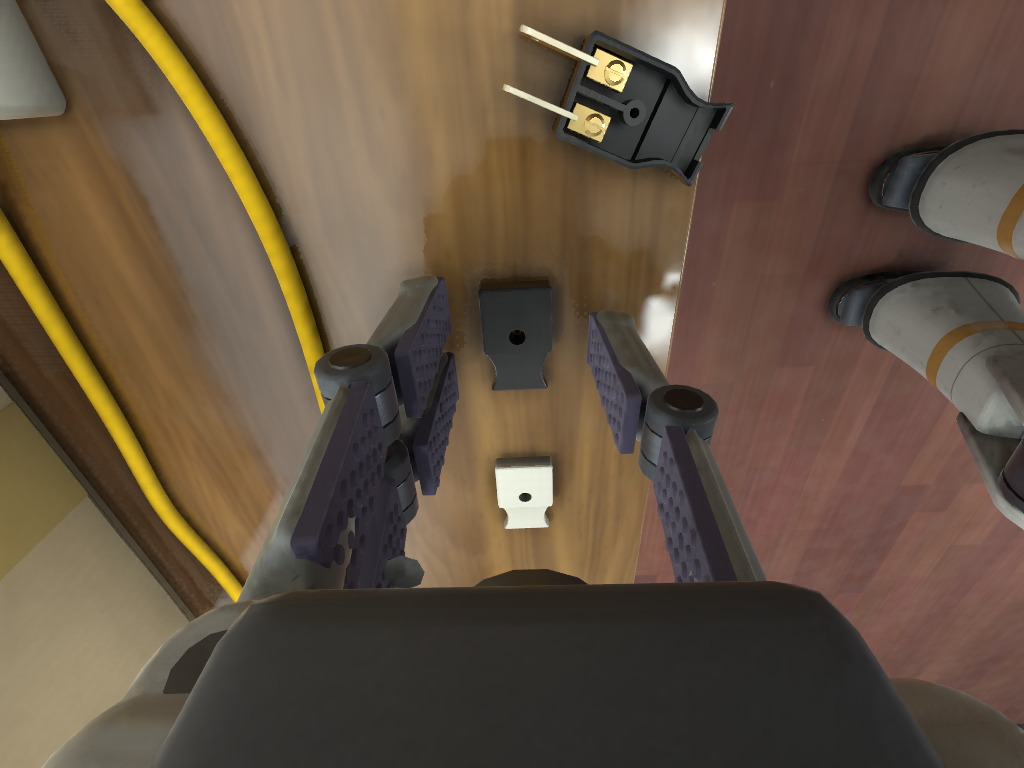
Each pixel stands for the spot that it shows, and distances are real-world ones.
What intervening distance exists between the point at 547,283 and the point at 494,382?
0.143ft

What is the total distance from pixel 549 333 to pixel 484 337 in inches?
0.90

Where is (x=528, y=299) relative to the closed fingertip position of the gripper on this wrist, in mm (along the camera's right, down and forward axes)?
(3, -23, 18)

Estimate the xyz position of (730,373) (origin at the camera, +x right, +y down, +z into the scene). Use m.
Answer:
(0.371, -0.018, 0.763)

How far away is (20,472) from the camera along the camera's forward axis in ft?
0.563

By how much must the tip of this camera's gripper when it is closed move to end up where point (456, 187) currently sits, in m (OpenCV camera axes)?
(-0.020, -0.055, 0.005)

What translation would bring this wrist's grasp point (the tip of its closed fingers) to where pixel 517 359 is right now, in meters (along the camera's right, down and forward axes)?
(-0.001, -0.004, 0.033)

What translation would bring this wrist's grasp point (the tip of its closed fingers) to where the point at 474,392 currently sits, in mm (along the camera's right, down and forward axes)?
(-18, 9, 46)

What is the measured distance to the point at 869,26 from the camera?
51.2 cm

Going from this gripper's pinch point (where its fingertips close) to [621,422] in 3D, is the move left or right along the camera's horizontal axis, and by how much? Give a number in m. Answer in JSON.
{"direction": "right", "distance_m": 0.024}

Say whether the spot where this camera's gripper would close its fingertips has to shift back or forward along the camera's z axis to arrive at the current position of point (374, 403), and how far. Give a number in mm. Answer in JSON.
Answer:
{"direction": "back", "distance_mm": 44}

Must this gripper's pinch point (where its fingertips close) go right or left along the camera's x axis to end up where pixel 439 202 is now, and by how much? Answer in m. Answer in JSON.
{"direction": "left", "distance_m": 0.025}

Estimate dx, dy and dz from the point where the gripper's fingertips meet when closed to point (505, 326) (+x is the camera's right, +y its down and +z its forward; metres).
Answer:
(-0.005, -0.015, 0.023)

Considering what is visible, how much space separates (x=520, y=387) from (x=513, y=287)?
41mm

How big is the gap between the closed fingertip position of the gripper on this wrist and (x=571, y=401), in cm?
5.5

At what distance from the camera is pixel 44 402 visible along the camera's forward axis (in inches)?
7.10

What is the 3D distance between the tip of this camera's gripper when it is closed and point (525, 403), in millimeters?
51

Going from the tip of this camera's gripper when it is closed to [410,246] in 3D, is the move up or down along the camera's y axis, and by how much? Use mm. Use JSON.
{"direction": "up", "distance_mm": 40}

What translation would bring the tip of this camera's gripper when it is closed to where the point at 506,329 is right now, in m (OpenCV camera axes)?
(-0.005, -0.014, 0.024)

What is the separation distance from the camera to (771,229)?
2.080 ft
